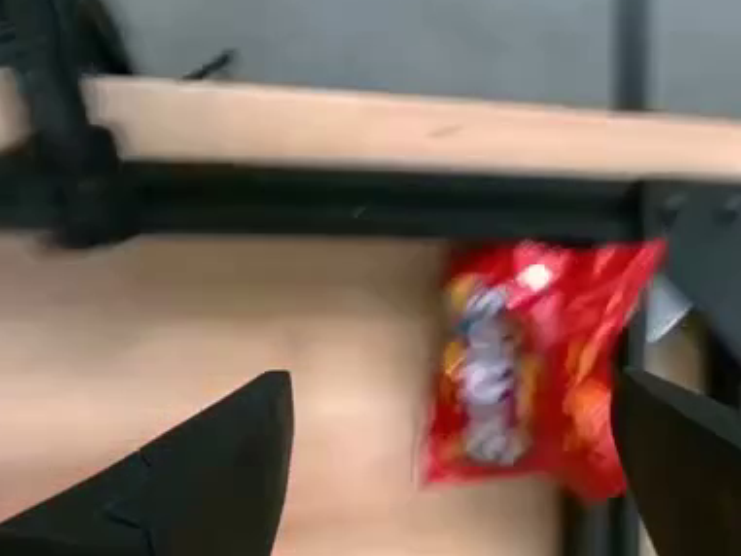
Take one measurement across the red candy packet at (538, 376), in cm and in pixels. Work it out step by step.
True size ≈ 7.0 cm
Opposite edges: (526, 474), (556, 243)
Size in the image = √((556 − 526)² + (474 − 243)²) = 233 px
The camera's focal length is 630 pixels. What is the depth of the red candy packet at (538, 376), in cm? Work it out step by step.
Distance = focal length × true size ÷ size in the image = 630 × 7.0 ÷ 233 = 18.9 cm
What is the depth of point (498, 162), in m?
0.194
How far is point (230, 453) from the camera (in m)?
0.075
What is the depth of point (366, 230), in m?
0.179
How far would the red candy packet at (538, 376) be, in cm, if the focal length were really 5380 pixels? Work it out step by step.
Distance = focal length × true size ÷ size in the image = 5380 × 7.0 ÷ 233 = 161.6 cm
